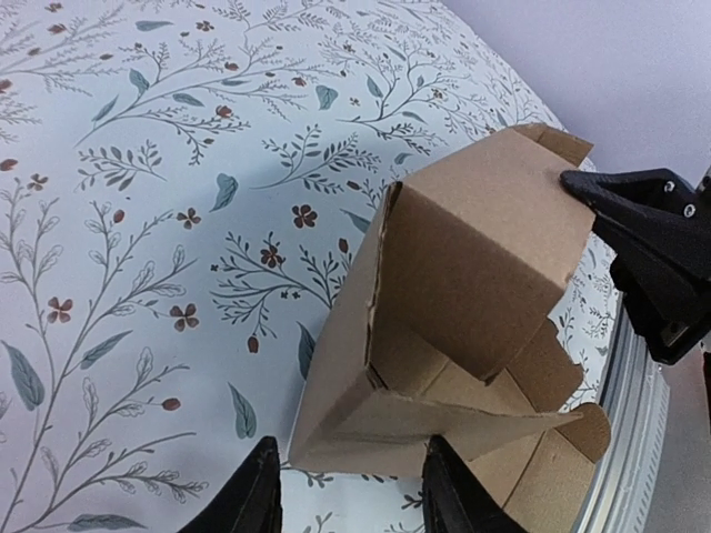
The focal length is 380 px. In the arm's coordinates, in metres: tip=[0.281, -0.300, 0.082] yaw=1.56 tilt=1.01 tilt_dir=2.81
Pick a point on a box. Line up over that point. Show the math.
Box: pixel (438, 343)
Spot straight below the gripper: (272, 451)
Error right in the image ~ 0.033 m
Error up in the image ~ 0.037 m
Image right, in the arm's axes = (cos(yaw), sin(yaw)) = (cos(1.56), sin(1.56)) = (0.011, 1.000)
Image up, in the arm's axes = (-sin(yaw), cos(yaw)) = (-1.000, 0.011)
Move = error right * image right + error up * image up = 0.033 * (0.011, 1.000) + 0.037 * (-1.000, 0.011) = (-0.037, 0.033) m
Target = tip + move = (0.281, -0.300) + (-0.037, 0.033) = (0.244, -0.267) m
Distance to move = sqrt((-0.037)**2 + 0.033**2) = 0.050 m
Already lined up (within 0.02 m)? 0.050 >= 0.02, so no
